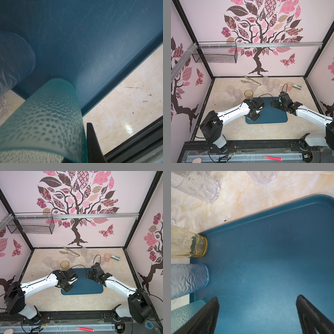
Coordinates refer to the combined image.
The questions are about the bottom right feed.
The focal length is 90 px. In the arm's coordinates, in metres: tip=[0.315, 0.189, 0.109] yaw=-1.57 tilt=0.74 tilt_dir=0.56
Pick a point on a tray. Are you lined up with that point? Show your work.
Tray: pixel (286, 255)
Going straight down, the gripper lands at: (279, 284)
Error right in the image ≈ 0.014 m
Error up in the image ≈ 0.053 m
Image right, in the arm's axes = (cos(yaw), sin(yaw)) = (cos(-1.57), sin(-1.57)) = (0.001, -1.000)
Image up, in the arm's axes = (-sin(yaw), cos(yaw)) = (1.000, 0.001)
Move = error right × image right + error up × image up = 0.014 × (0.001, -1.000) + 0.053 × (1.000, 0.001) = (0.053, -0.014) m
Goal = tip + move = (0.315, 0.189) + (0.053, -0.014) = (0.368, 0.175) m
Distance to move = √(0.053² + (-0.014)²) = 0.055 m
Lined up (within 0.02 m)? 0.055 ≥ 0.02, so no
